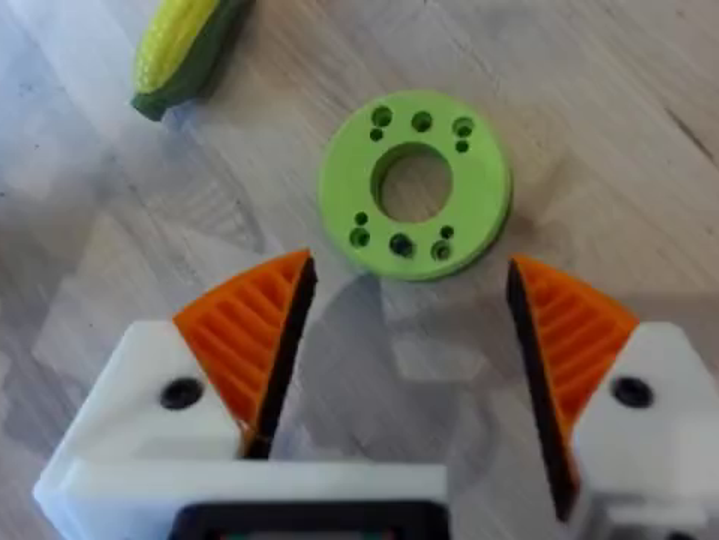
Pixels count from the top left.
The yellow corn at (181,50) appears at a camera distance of 27 cm.
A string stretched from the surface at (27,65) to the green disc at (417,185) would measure 24 cm.
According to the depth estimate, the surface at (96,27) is 32 cm from the camera.
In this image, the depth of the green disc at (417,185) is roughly 27 cm.
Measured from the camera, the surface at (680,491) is 12 cm away.
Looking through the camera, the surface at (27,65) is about 33 cm away.
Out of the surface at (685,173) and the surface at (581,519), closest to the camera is the surface at (581,519).
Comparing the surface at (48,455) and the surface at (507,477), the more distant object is the surface at (48,455).
